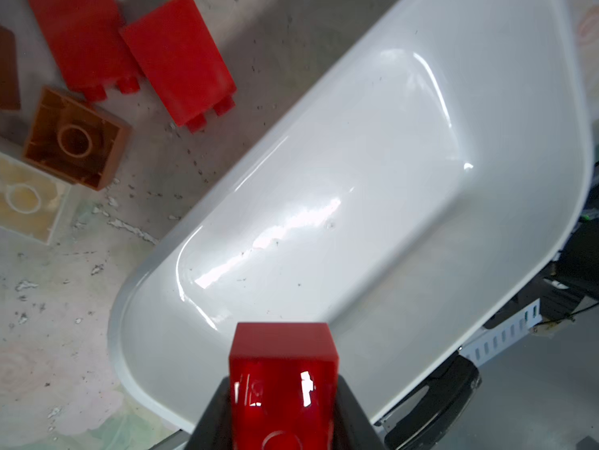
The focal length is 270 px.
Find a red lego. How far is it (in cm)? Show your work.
Location: (72, 2)
Endpoints: (49, 47), (122, 18)
Apparent span = √((122 - 49)² + (47 - 18)²) = 79 px
True span ≈ 3.3 cm
Depth = focal length × true span / apparent span = 270 × 3.3 / 79 = 11.3 cm
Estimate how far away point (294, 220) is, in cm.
18.2
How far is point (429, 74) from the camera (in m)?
0.17
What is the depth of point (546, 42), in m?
0.12
